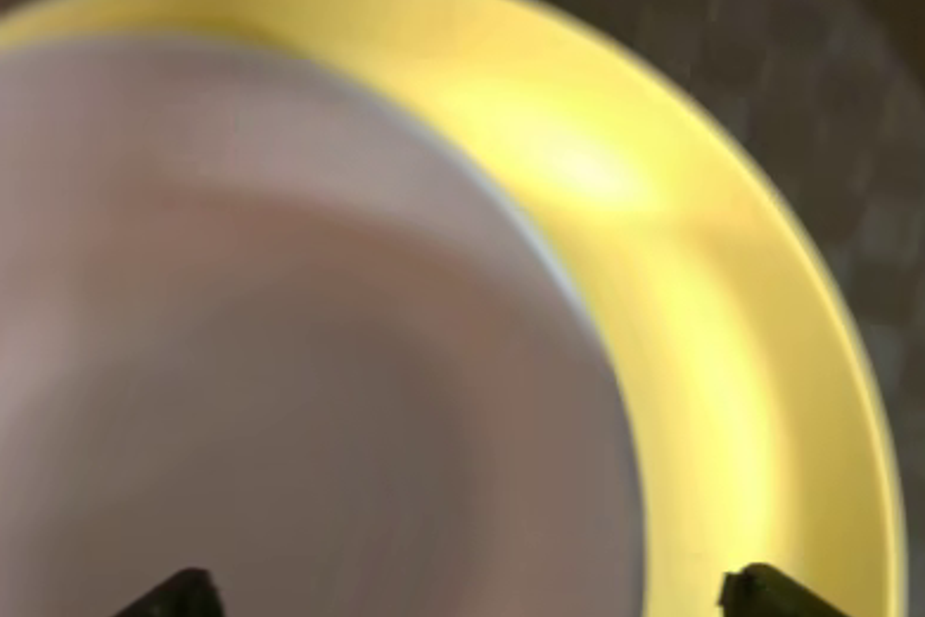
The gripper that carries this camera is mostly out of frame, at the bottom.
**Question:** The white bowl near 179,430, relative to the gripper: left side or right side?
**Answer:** left

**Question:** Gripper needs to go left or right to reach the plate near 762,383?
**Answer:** right

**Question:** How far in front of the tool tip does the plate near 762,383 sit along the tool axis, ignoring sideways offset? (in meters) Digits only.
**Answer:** 0.044

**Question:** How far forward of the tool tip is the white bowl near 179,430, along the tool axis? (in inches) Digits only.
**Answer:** 1.7

